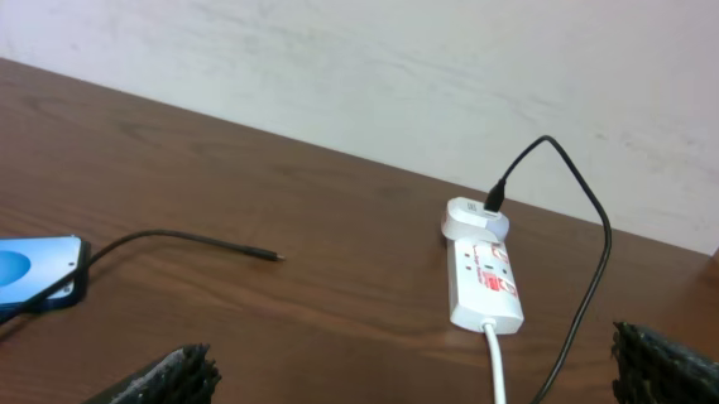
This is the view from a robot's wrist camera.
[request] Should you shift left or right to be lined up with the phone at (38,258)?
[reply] left
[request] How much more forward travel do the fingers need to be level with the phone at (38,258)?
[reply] 17.5 cm
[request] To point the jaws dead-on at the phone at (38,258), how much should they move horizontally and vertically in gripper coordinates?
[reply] left by 25.5 cm; down by 6.9 cm
